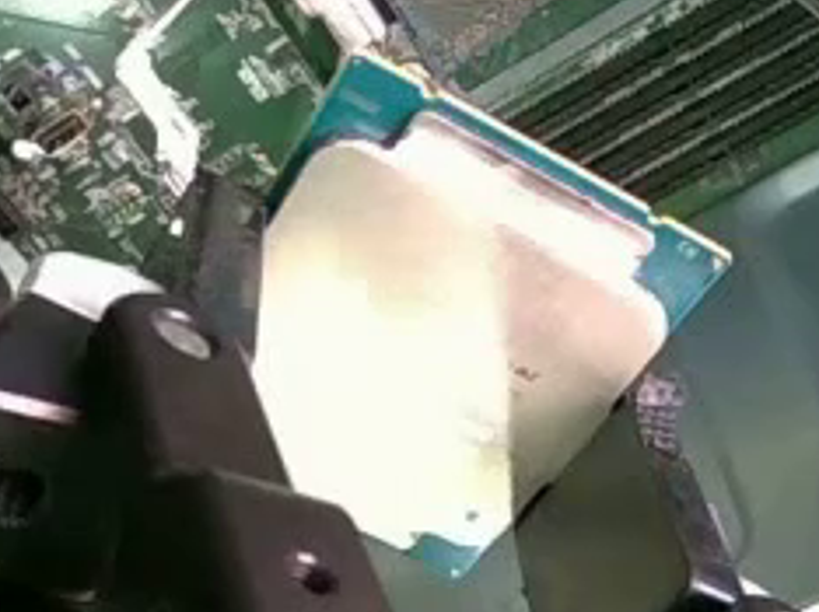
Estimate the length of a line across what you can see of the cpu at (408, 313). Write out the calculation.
True size ≈ 4.2 cm
Edges: (263, 232), (596, 419)
Apparent size = sqrt((596 - 263)^2 + (419 - 232)^2) = 382 px
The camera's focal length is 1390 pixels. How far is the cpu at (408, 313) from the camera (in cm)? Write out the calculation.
Depth = focal length * true size / apparent size = 1390 * 4.2 / 382 = 15.3 cm
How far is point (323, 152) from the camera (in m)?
0.134
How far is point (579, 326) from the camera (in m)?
0.144
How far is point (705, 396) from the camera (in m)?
0.294
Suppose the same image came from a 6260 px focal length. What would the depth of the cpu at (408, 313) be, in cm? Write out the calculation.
Depth = focal length * true size / apparent size = 6260 * 4.2 / 382 = 68.8 cm
